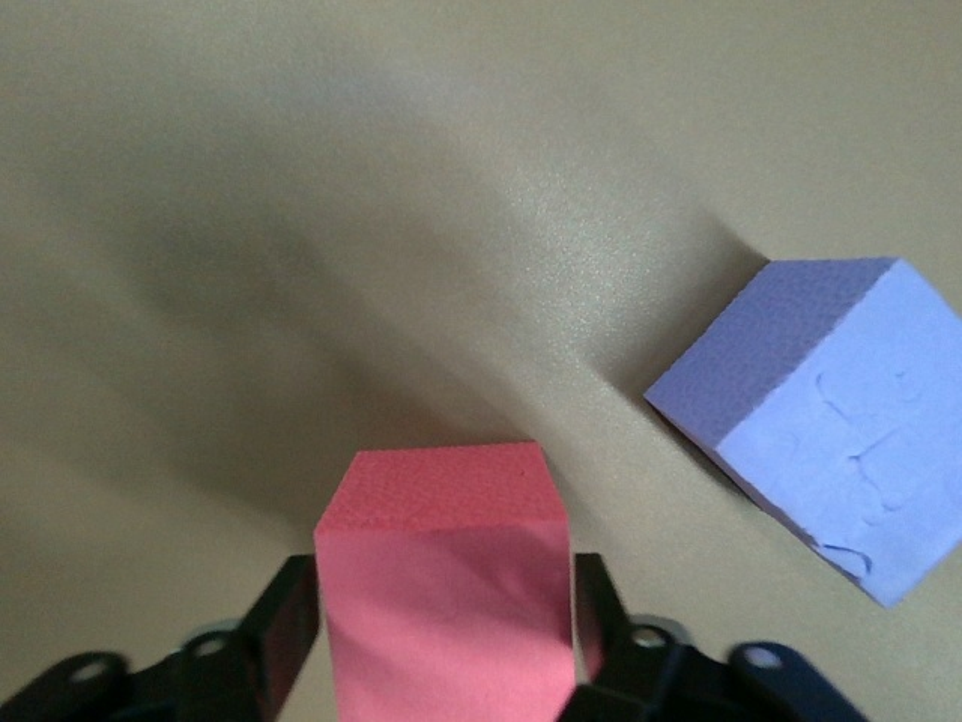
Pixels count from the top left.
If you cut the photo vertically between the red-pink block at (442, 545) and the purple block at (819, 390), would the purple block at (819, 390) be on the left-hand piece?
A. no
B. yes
A

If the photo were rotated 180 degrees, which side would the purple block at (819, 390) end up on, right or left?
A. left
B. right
A

